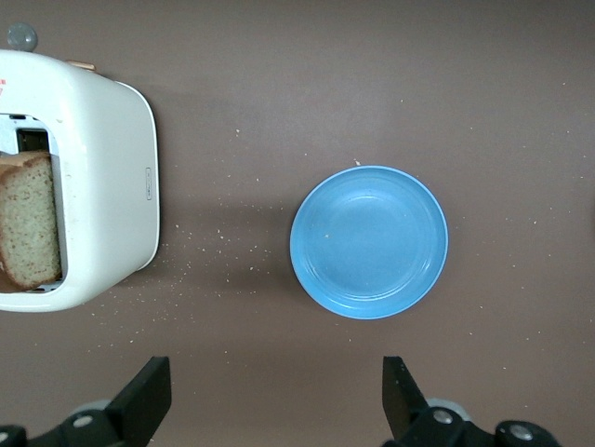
- Distance between end-effector fingertips and the white toaster at (107, 186)? A rough figure will do.
- 250 mm
- Does the blue plate at (369, 242) lie left or right of the jaws?
- right
- How much does the wrist need to advance for the fingertips to be even with the blue plate at (369, 242)? A rough figure will do.
- 308 mm
